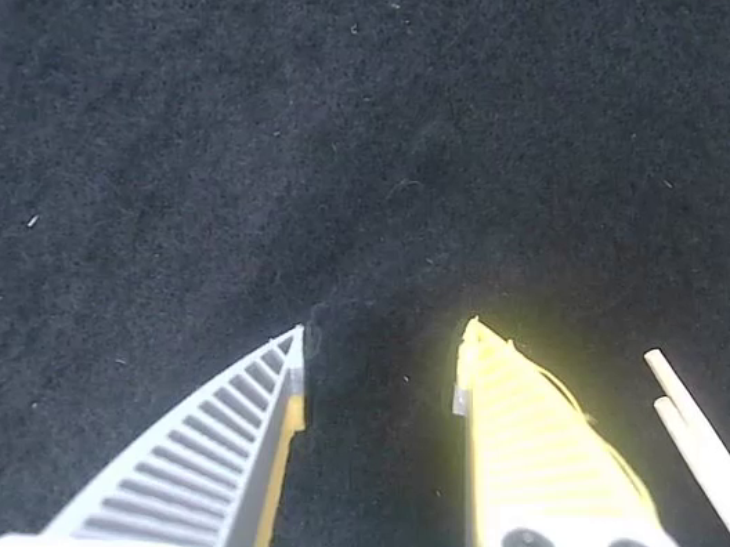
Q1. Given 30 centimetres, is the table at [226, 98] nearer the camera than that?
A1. Yes.

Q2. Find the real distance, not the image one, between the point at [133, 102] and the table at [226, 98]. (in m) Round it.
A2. 0.02 metres.

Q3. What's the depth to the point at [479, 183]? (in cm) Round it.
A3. 17 centimetres.

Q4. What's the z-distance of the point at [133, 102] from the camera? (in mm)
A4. 156 millimetres.

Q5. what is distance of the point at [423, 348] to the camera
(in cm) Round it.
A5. 16 centimetres.

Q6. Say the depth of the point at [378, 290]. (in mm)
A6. 160 millimetres.

